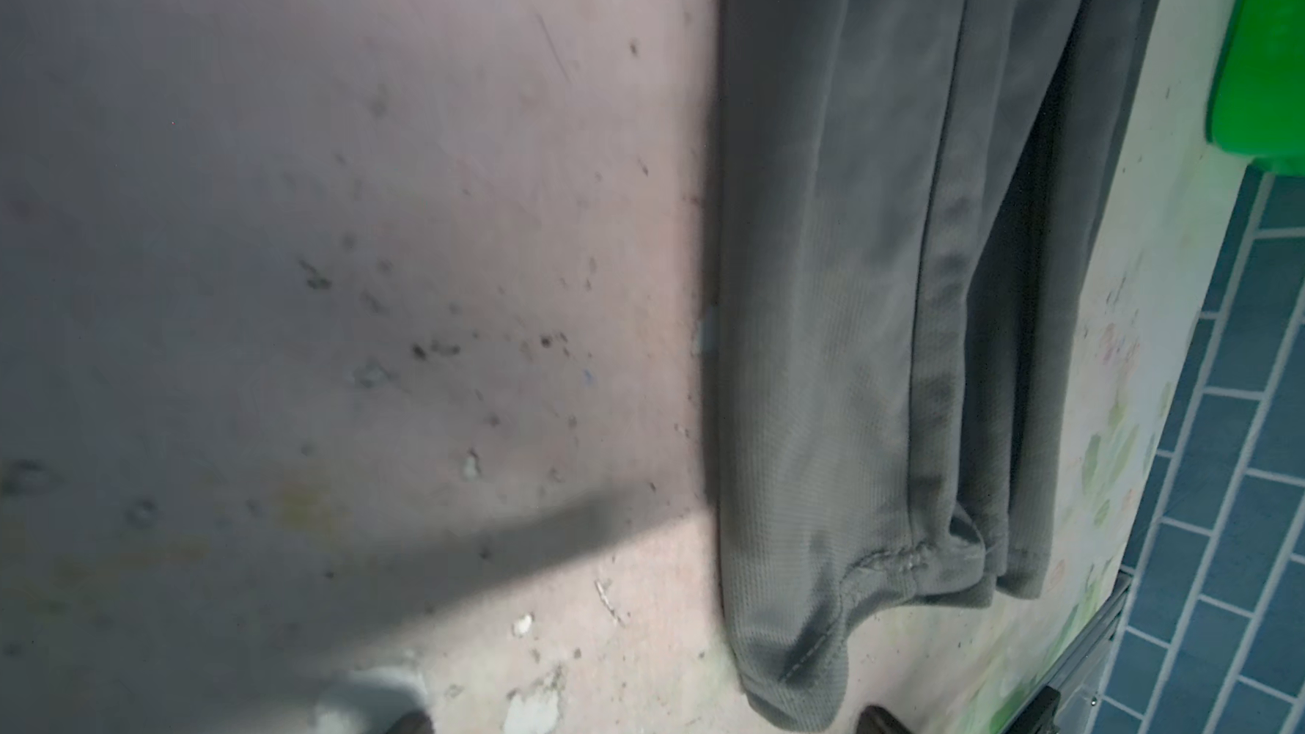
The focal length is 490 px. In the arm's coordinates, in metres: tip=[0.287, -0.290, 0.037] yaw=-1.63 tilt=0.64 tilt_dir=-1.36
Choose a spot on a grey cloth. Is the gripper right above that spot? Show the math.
Grey cloth: pixel (925, 96)
Going straight down, the gripper lands at: (568, 643)
Gap right in the image ≈ 0.097 m
Gap up in the image ≈ 0.116 m
Image right, in the arm's axes = (cos(yaw), sin(yaw)) = (cos(-1.63), sin(-1.63)) = (-0.059, -0.998)
Image up, in the arm's axes = (-sin(yaw), cos(yaw)) = (0.998, -0.059)
Move = gap right × image right + gap up × image up = 0.097 × (-0.059, -0.998) + 0.116 × (0.998, -0.059) = (0.110, -0.104) m
New position = tip + move = (0.287, -0.290) + (0.110, -0.104) = (0.397, -0.394) m
Length of the move = √(0.110² + (-0.104)²) = 0.151 m
Lined up (within 0.02 m)? 0.151 ≥ 0.02, so no
